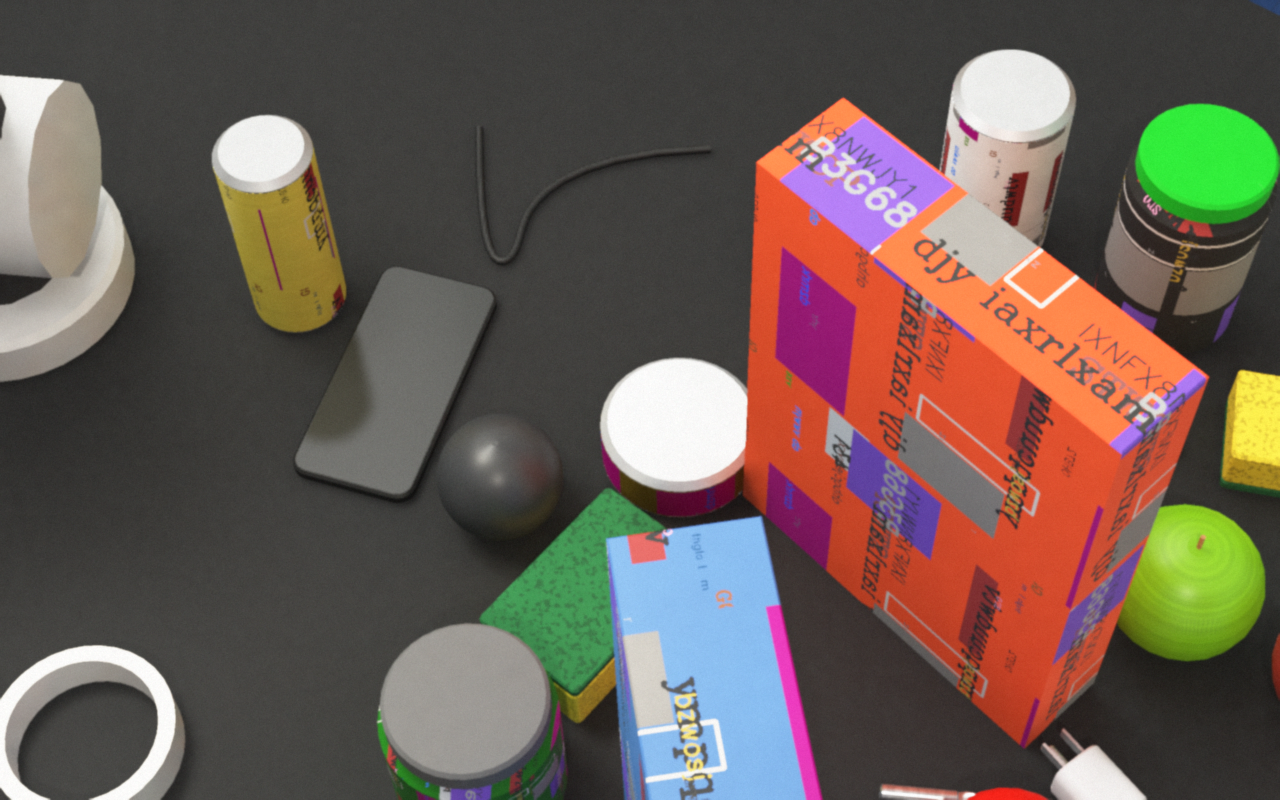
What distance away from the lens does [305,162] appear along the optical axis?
3.522 feet

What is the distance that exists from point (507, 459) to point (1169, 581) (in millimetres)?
334

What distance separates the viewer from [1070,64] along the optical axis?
1275 mm

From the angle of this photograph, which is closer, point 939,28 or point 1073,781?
point 1073,781

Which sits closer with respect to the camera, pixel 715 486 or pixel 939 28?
pixel 715 486

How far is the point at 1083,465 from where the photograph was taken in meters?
0.82

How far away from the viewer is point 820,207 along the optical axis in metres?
0.86

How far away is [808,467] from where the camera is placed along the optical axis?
1.02 m

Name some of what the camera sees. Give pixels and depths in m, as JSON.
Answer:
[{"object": "can", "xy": [1010, 135], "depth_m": 1.088}, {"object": "jar", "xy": [472, 719], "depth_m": 0.937}]

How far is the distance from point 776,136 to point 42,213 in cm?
43.6

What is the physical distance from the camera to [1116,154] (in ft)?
4.05

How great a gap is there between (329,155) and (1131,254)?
18.92 inches

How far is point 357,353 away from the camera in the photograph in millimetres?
1156

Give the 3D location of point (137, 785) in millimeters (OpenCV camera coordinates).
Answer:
(-244, 188, 999)

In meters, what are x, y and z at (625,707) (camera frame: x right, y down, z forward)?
(-0.006, 0.123, 0.822)

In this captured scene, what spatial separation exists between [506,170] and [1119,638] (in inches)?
17.95

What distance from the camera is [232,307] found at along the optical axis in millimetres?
1186

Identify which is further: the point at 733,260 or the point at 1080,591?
the point at 733,260
